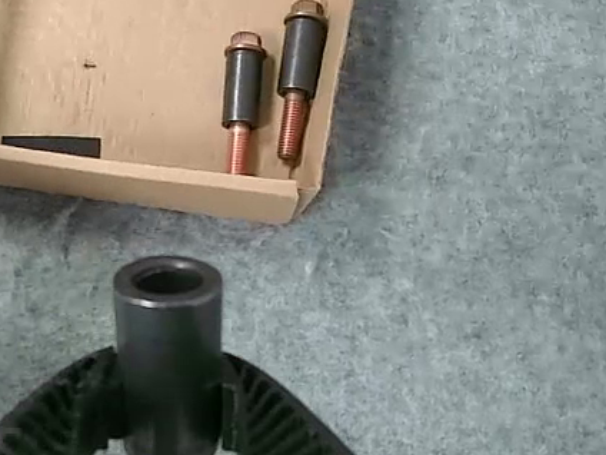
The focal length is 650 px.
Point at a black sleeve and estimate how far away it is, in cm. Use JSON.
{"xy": [169, 328], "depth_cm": 11.8}
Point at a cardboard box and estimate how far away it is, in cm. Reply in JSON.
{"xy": [106, 178], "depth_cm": 26.5}
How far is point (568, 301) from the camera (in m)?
0.304
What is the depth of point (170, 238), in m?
0.318
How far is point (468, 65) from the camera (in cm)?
31.8
